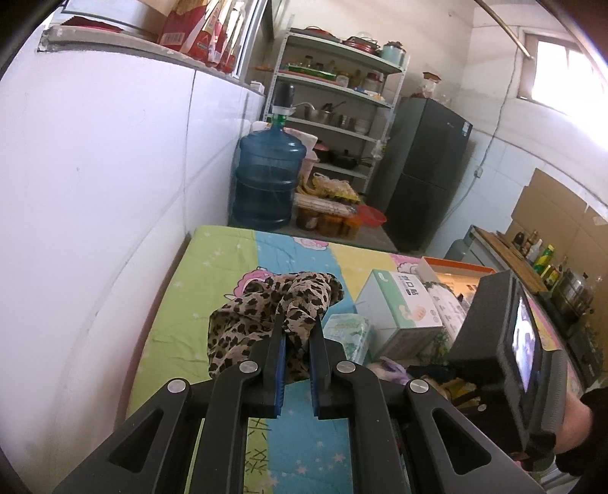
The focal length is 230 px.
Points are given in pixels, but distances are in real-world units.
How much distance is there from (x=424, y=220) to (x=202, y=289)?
7.477ft

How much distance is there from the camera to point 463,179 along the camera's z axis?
1.783 meters

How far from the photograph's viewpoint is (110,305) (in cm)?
14.9

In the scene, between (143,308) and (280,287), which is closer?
(280,287)

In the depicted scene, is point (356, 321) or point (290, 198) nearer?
point (356, 321)

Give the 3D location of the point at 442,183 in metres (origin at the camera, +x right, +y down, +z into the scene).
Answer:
(1.336, -0.718, 1.817)

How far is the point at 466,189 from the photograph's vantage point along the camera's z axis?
5.753ft

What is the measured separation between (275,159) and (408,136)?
57.17 inches

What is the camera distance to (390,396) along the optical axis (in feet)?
0.213

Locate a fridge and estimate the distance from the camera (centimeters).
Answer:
(425, 167), 170.8 centimeters

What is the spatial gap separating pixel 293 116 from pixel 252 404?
2.047m

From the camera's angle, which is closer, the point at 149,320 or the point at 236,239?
the point at 149,320

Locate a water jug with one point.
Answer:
(265, 171)

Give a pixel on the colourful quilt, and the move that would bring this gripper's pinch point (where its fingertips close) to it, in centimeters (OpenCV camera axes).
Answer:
(227, 258), offset (-10.4, -3.6, 19.8)

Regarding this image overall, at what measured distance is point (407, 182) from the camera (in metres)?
1.791

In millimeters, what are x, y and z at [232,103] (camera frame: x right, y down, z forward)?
(-179, -419, 506)

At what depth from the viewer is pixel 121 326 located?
0.548ft

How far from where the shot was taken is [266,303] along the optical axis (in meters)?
0.133

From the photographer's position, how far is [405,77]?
1.581m

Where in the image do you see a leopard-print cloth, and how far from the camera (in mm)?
(258, 315), 131 mm

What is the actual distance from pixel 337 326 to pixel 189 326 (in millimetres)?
159
